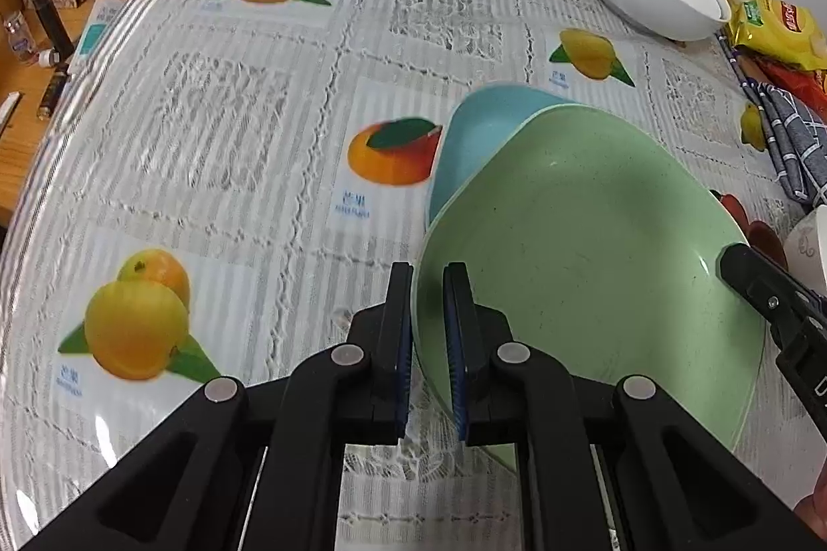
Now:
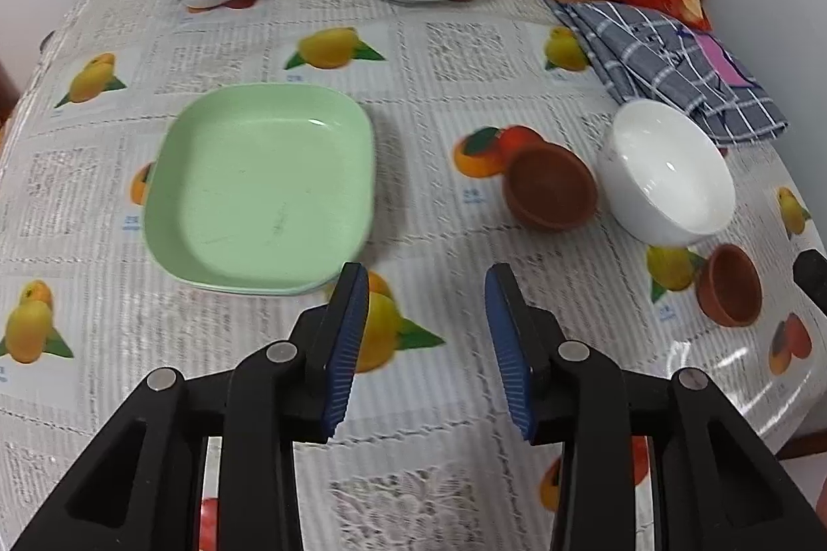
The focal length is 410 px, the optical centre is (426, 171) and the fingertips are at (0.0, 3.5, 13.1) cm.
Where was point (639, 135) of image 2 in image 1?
[826, 238]
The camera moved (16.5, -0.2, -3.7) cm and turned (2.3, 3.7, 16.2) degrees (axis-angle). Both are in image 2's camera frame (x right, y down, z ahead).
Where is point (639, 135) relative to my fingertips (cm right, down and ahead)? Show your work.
Match in image 1: (826, 238)
Lens distortion: too large to triangulate
Estimated depth ~ 30.5 cm
Right of the camera ~ 17.6 cm
Down from the camera ~ -3.1 cm
Offset = (right, down, depth) - fingertips = (17.6, -3.1, 30.5) - (0.0, 3.5, 13.1) = (17.6, -6.6, 17.4) cm
Would closing now pinch that exact spot? no
